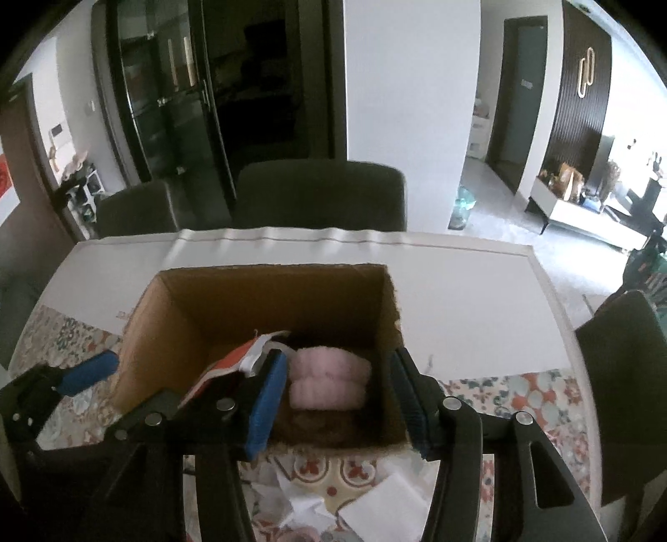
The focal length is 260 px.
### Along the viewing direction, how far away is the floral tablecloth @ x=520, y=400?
0.26 metres

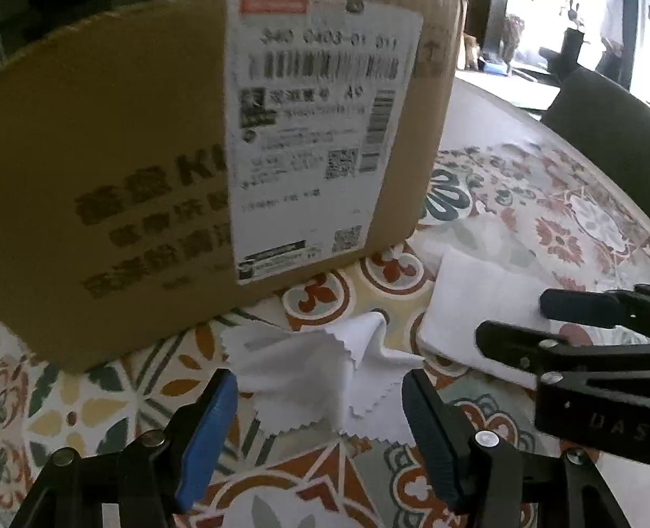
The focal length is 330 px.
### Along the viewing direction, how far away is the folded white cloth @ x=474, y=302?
0.18 metres

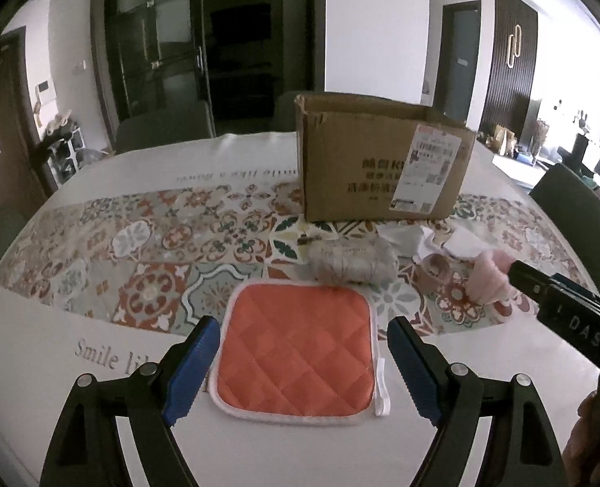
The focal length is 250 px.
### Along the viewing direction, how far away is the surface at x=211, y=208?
0.38 metres

